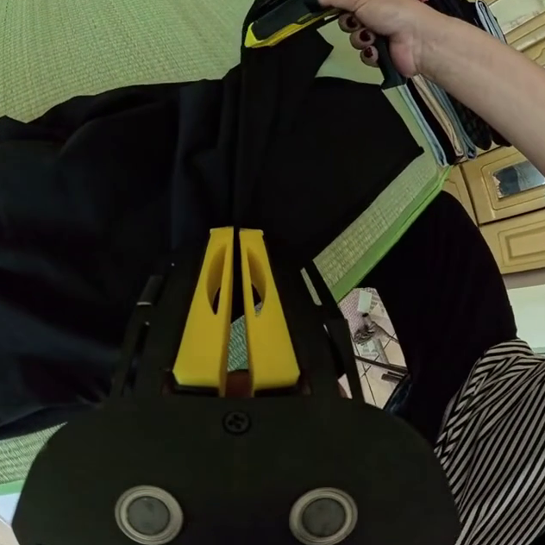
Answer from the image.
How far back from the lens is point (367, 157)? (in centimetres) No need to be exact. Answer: Approx. 33 centimetres.
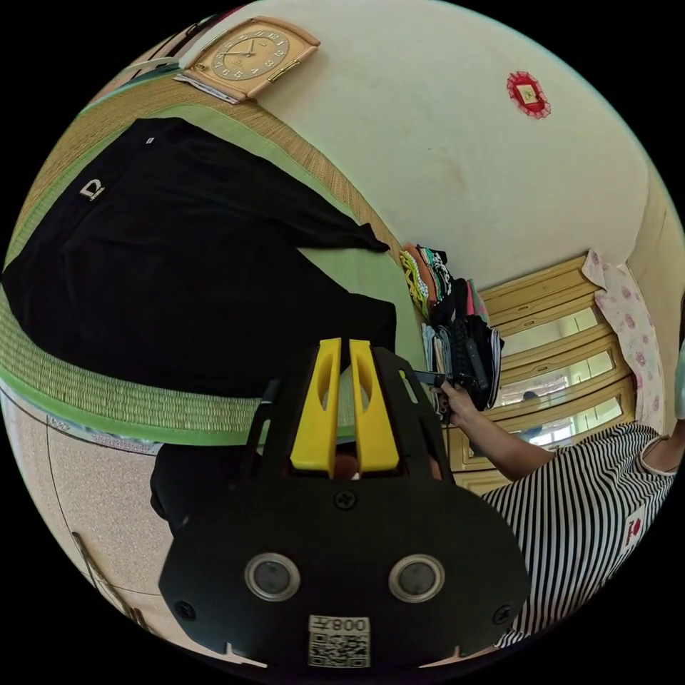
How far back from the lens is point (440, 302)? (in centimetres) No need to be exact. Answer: Approx. 95 centimetres.
